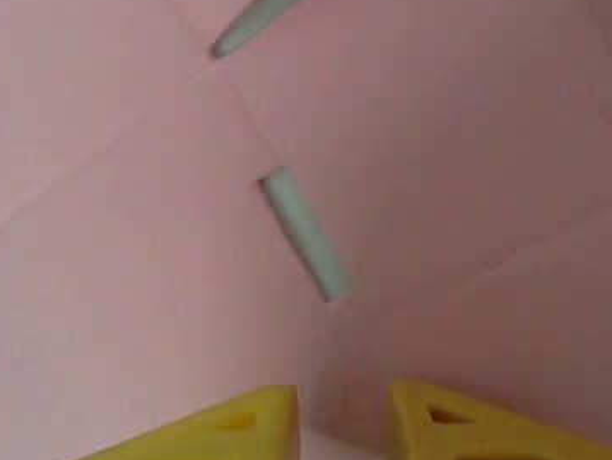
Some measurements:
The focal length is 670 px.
Is the paper box at (134, 98) nearer the camera than pixel (609, 197), or is it the reverse? -> pixel (609, 197)
How far does the camera sit from pixel (21, 306)? -> approximately 12.0 cm
Quick one: depth of pixel (65, 370)? -> approximately 11.9 cm
Checking: how far is pixel (356, 288) from my camera right now? -> approximately 9.3 cm
